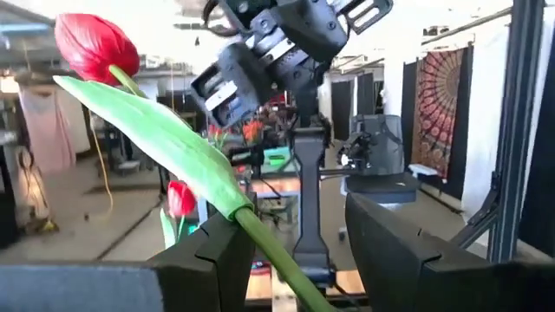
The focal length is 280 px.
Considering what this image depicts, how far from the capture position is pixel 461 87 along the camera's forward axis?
279.8 cm

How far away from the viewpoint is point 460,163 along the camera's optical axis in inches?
114.80

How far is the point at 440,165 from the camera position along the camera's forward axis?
3164 millimetres

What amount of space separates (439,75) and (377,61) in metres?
1.282

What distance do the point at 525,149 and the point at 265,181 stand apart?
4.093 ft

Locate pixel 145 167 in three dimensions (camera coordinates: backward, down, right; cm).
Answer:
(-534.8, 17.3, -256.3)

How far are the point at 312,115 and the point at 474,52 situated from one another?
288.7 centimetres

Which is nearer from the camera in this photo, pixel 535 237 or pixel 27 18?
pixel 535 237

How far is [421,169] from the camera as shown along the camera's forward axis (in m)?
2.259

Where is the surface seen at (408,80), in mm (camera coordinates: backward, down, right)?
(-3644, -1024, 1689)

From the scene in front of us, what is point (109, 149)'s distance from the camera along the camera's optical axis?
5.098 m

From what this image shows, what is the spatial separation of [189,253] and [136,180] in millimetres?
5384

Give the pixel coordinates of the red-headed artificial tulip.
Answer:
[91,43]

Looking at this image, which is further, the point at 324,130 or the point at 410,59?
the point at 410,59

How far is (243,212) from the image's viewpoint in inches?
3.32

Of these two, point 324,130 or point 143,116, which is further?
point 324,130

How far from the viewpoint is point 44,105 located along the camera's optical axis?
13.804 feet

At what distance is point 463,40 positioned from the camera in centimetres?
284.1
